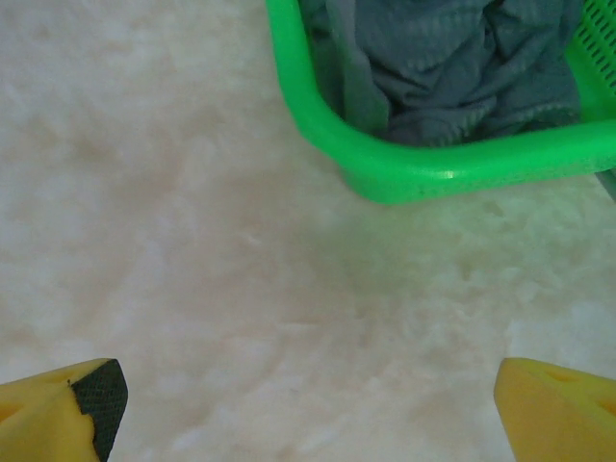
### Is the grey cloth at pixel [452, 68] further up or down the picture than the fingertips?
up

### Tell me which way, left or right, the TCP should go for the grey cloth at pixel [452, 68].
right

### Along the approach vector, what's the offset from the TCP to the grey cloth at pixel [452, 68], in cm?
20.7

